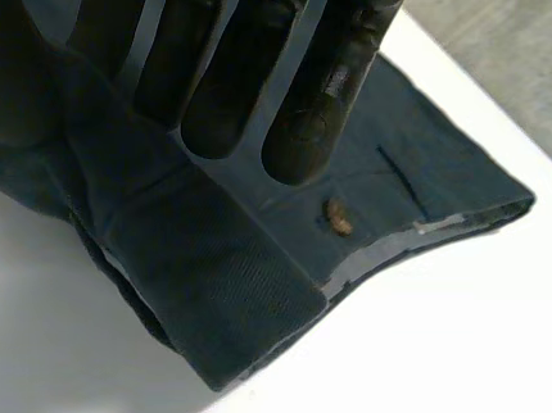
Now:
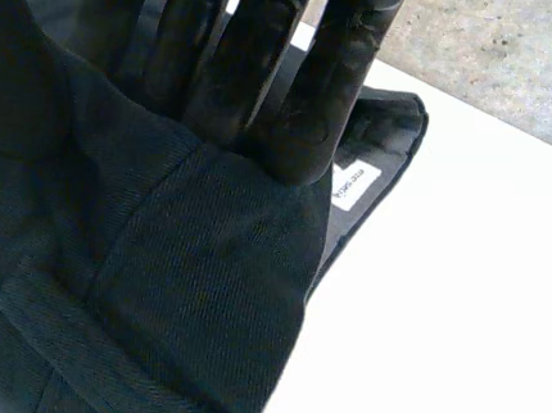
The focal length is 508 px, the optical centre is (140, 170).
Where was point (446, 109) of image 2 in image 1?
[540, 170]
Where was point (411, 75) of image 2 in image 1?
[520, 126]
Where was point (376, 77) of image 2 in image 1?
[484, 117]
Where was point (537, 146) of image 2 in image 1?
out of view
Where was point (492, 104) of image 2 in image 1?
out of view
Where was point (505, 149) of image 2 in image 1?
out of view
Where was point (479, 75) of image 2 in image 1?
out of view
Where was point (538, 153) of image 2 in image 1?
out of view
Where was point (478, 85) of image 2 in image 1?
out of view
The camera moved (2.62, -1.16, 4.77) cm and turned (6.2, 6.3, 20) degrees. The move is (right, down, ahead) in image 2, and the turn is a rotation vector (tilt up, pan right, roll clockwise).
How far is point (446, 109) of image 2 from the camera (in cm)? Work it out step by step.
In image 1: (540, 170)
Lens distortion: too large to triangulate
Estimated depth ≈ 55.8 cm
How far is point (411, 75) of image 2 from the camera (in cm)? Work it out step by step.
In image 1: (520, 126)
Lens distortion: small
With the camera's turn undone = (520, 126) rotated by (-6.2, -6.3, -20) degrees = (410, 74)
Disparity in x = 410 - 411 = -1 px, too small to triangulate
Estimated depth ≈ 64.7 cm
